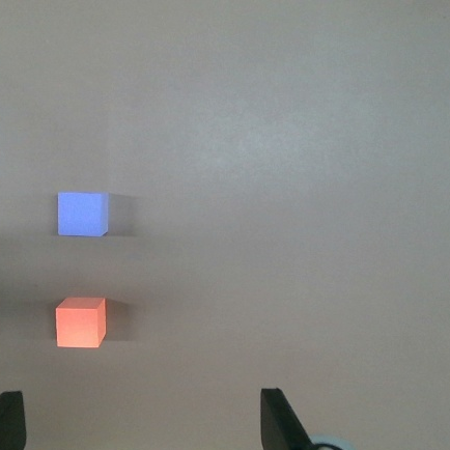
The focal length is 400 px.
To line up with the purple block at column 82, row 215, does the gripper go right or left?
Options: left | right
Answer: left
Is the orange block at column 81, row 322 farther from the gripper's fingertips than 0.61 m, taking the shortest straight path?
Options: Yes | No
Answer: No
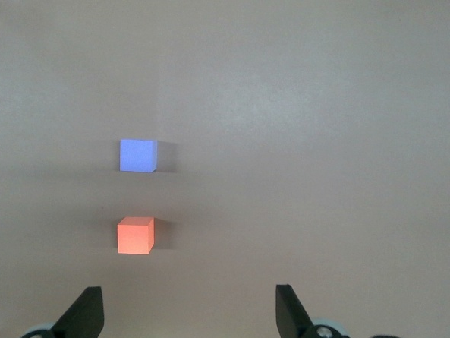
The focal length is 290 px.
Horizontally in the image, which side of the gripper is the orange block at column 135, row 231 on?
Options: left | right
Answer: left
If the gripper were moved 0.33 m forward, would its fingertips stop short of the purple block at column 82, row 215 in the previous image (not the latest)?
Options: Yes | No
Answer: Yes
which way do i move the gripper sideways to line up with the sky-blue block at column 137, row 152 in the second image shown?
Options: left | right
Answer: left
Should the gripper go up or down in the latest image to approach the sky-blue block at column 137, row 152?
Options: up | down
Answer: up
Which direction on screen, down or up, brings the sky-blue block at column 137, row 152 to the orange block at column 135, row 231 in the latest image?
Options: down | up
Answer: down
